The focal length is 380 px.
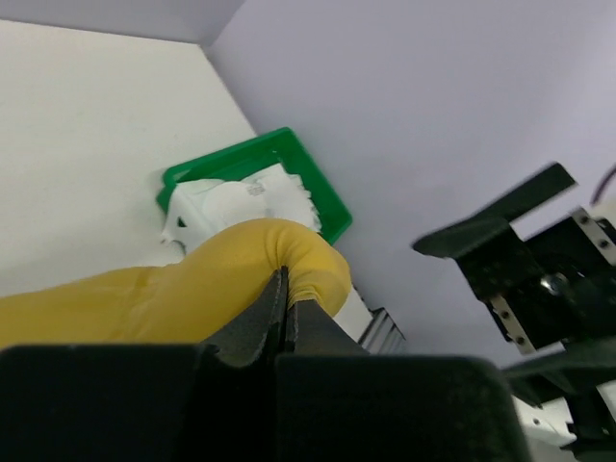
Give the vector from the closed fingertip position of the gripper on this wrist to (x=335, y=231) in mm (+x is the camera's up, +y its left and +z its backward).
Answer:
(22, -65, -623)

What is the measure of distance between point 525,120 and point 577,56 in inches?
4.32

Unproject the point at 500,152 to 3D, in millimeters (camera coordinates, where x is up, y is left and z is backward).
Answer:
(142, -340, -657)

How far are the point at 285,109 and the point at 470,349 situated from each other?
652 millimetres

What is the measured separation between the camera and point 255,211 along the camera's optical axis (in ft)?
2.082

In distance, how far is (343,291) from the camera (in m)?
0.159

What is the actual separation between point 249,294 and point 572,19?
2.205 ft

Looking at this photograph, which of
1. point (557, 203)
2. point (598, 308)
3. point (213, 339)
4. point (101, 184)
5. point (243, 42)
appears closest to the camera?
point (213, 339)

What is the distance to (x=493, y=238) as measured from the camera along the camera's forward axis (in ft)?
0.949

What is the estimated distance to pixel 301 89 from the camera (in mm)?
782

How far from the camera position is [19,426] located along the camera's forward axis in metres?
0.030

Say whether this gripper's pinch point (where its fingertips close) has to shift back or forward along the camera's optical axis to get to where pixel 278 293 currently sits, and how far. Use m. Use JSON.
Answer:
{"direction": "back", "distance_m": 0.034}

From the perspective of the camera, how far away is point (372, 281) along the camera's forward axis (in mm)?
853

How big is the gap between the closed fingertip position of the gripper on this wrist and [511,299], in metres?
0.214

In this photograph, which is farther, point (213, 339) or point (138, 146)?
point (138, 146)

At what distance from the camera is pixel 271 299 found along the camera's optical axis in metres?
0.109

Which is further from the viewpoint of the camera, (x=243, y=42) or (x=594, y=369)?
(x=243, y=42)

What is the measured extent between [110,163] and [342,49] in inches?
18.52

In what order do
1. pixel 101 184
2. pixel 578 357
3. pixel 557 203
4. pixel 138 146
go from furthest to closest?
1. pixel 557 203
2. pixel 138 146
3. pixel 101 184
4. pixel 578 357

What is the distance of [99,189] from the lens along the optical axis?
1.604 feet

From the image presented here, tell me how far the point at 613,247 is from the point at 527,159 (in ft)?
1.488

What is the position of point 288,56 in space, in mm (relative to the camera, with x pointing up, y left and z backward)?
(364, 38, -770)

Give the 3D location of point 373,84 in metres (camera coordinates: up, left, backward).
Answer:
(0.284, -0.128, -0.714)

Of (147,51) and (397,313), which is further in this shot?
(397,313)

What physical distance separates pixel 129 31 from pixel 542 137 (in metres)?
0.728

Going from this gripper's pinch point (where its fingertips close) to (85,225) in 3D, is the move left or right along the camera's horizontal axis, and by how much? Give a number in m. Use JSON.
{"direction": "left", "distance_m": 0.263}

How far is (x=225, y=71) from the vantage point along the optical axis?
33.30 inches
